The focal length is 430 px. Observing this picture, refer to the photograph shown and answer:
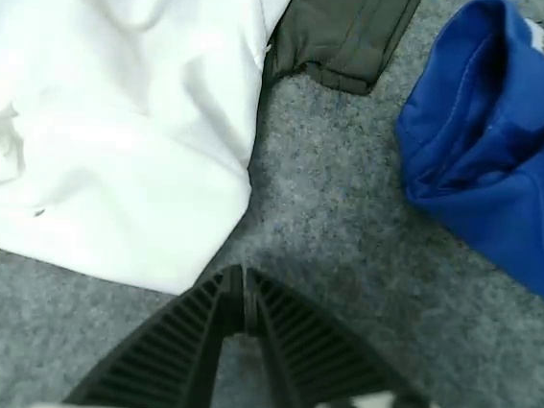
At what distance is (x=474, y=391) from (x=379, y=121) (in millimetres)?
105

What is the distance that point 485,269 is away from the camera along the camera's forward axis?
16.4 centimetres

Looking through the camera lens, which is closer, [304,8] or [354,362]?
[354,362]

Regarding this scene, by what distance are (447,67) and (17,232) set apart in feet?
0.505

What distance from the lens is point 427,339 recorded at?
0.155 meters

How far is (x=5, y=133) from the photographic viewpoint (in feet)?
0.462

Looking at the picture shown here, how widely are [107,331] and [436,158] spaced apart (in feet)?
0.419

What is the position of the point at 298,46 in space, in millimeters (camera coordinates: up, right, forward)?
(59, 10, 163)

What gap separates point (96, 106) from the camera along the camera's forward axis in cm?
12.8

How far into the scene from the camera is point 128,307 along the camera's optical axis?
0.147 m

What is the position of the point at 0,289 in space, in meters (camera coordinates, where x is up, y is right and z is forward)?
(-0.029, -0.091, 0.145)

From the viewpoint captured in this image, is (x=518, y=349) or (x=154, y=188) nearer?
(x=154, y=188)

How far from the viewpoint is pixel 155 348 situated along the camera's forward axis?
0.301ft

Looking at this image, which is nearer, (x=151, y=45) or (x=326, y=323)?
(x=326, y=323)

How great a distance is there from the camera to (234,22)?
14.9 centimetres

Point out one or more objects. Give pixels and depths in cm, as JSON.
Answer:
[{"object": "olive shirt", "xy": [346, 20], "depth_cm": 17.4}]

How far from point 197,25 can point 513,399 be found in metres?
0.169

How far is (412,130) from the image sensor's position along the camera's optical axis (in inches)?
6.44
